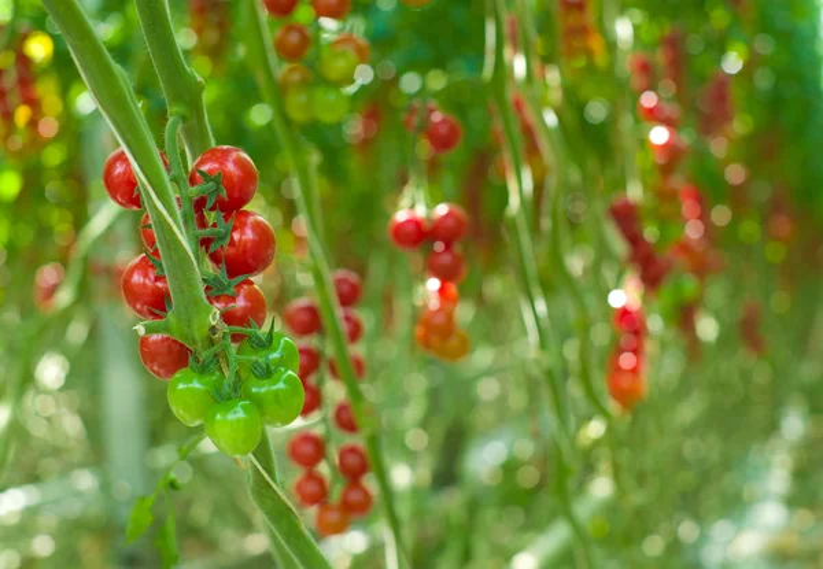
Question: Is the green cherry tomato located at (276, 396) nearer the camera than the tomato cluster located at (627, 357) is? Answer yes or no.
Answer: yes

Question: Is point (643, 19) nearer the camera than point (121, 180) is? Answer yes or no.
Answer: no

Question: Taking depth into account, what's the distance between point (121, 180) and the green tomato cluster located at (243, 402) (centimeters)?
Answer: Best guess: 12.8 cm.

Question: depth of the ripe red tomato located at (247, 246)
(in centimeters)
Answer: About 59.9 cm from the camera.

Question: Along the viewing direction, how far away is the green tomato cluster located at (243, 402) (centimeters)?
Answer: Estimated at 55.0 cm.

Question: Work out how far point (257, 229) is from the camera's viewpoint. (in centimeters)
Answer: Its depth is about 60.3 cm.

